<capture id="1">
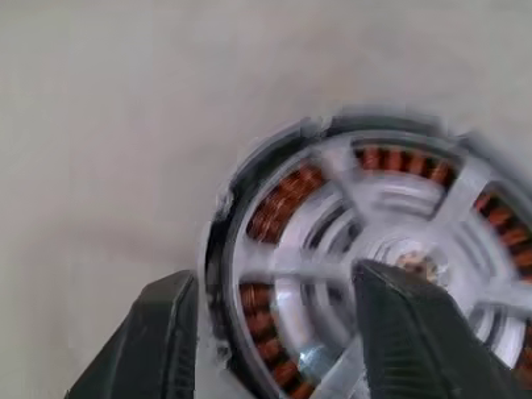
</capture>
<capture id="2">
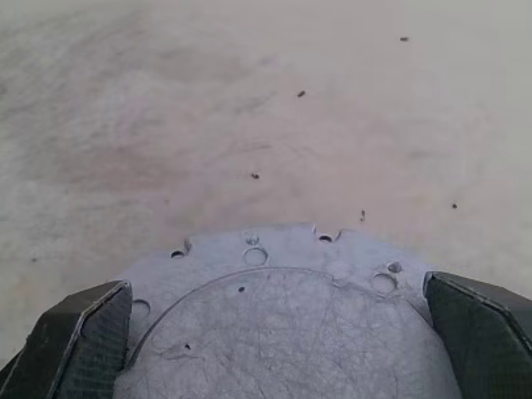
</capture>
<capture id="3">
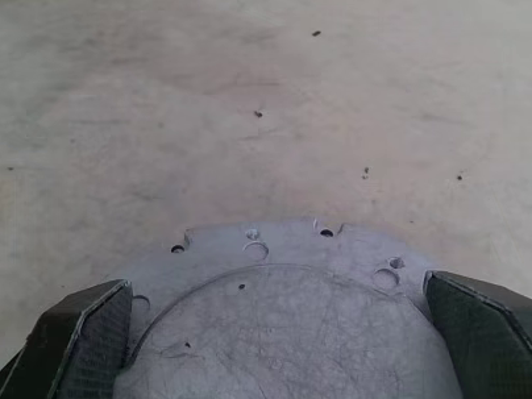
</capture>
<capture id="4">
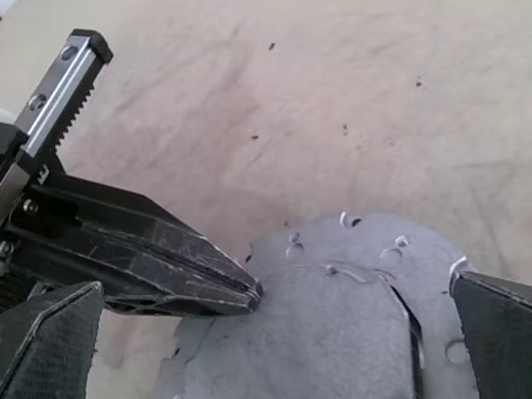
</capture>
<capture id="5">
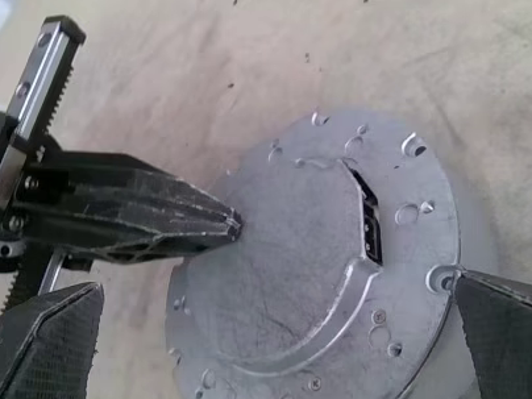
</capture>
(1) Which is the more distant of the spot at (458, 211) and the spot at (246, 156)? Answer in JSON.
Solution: {"estimate": "spot at (246, 156)"}
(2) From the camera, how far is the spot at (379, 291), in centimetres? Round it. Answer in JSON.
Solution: {"estimate_cm": 12}
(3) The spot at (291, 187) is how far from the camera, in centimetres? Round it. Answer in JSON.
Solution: {"estimate_cm": 14}
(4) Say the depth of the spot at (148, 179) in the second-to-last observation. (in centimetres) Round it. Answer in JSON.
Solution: {"estimate_cm": 24}
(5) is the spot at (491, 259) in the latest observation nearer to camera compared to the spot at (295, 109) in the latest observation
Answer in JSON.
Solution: {"estimate": true}
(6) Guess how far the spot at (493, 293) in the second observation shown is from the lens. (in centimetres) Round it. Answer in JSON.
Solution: {"estimate_cm": 9}
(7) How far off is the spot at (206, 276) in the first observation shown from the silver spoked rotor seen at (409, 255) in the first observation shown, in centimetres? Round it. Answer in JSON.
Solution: {"estimate_cm": 5}
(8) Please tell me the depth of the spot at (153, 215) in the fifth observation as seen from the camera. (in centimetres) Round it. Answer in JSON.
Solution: {"estimate_cm": 13}
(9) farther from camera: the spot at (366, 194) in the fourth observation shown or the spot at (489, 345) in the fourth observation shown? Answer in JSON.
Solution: {"estimate": "spot at (366, 194) in the fourth observation shown"}
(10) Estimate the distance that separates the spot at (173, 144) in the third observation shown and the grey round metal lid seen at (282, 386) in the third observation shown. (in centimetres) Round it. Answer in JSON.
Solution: {"estimate_cm": 8}
